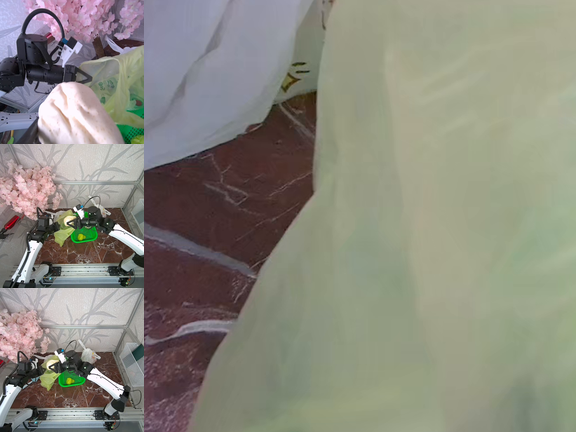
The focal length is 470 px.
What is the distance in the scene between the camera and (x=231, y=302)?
13.08 inches

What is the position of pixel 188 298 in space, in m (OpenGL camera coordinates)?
(-0.090, -0.041, -0.327)

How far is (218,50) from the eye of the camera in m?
0.231

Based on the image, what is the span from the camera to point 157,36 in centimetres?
22.7

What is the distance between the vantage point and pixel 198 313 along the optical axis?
0.328 m

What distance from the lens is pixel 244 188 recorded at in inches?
13.26

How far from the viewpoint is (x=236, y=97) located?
0.255m

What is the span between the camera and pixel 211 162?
33.3 cm

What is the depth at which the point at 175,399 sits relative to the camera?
323 millimetres

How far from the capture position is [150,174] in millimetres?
325
